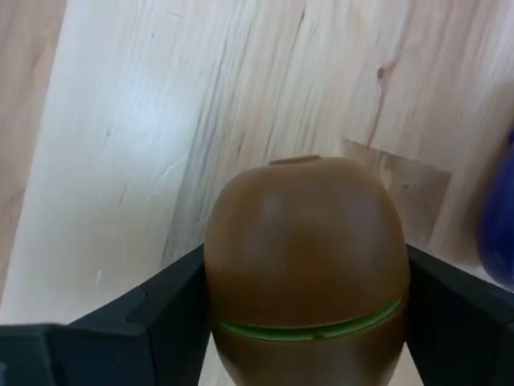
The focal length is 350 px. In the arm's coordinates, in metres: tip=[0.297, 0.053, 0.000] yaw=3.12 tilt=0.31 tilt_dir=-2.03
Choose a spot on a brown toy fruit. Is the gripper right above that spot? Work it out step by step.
Brown toy fruit: pixel (308, 268)
Where the gripper would land: (300, 257)
Error right in the image ≈ -0.006 m (as if seen from straight overhead; perspective puts the point's pixel right of the landing spot)
Error up in the image ≈ 0.007 m (as if seen from straight overhead; perspective puts the point's pixel below the landing spot)
Image right, in the arm's axes = (cos(yaw), sin(yaw)) = (cos(3.12), sin(3.12)) = (-1.000, 0.022)
Image up, in the arm's axes = (-sin(yaw), cos(yaw)) = (-0.022, -1.000)
Move = error right × image right + error up × image up = -0.006 × (-1.000, 0.022) + 0.007 × (-0.022, -1.000) = (0.006, -0.007) m
New position = tip + move = (0.297, 0.053) + (0.006, -0.007) = (0.303, 0.046) m
Distance to move = √(0.006² + (-0.007)²) = 0.009 m
Lined up (within 0.02 m)? 0.009 < 0.02, so yes
